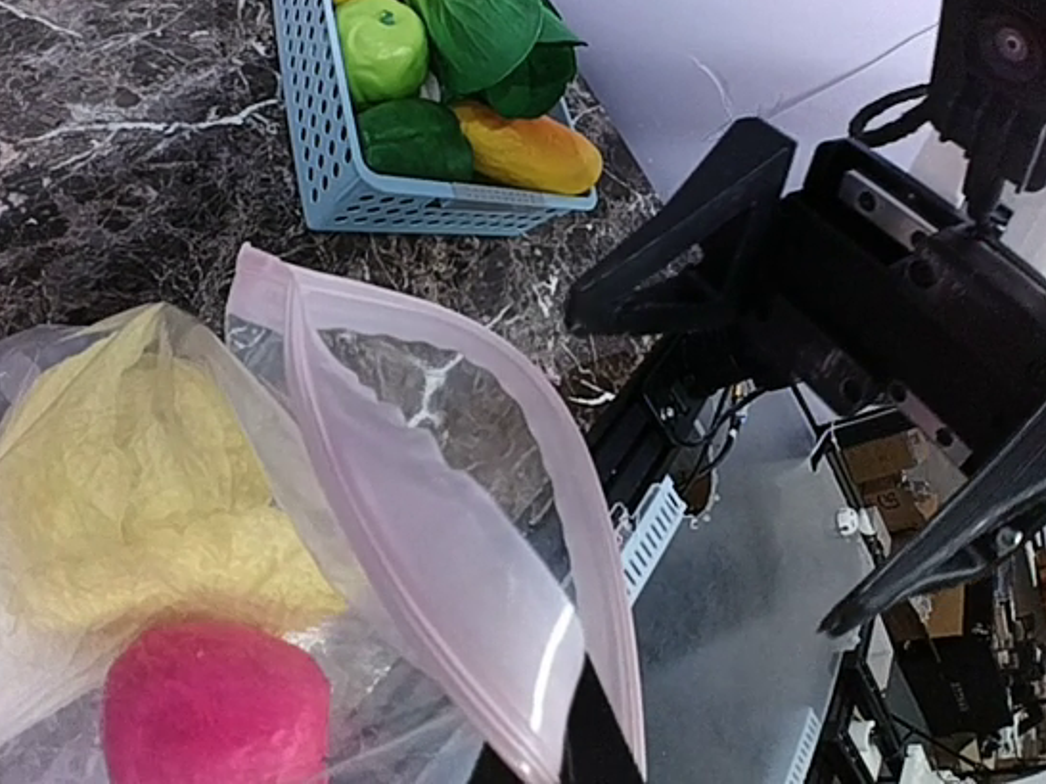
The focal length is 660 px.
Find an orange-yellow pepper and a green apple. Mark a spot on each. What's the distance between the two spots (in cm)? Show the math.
Orange-yellow pepper: at (527, 152), depth ≈ 42.8 cm
Green apple: at (384, 45), depth ≈ 36.5 cm
Difference across the image ≈ 10.1 cm
Depth difference = 42.8 - 36.5 = 6.3 cm
Distance = sqrt(difference across the image^2 + depth difference^2) = sqrt(10.1^2 + 6.3^2) = 11.9 cm
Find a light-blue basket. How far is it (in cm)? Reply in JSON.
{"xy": [317, 112], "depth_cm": 37.0}
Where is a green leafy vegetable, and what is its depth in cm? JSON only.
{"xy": [481, 18], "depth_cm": 37.4}
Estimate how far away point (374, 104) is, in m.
0.39
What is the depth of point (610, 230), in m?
0.64
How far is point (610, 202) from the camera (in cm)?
65.8
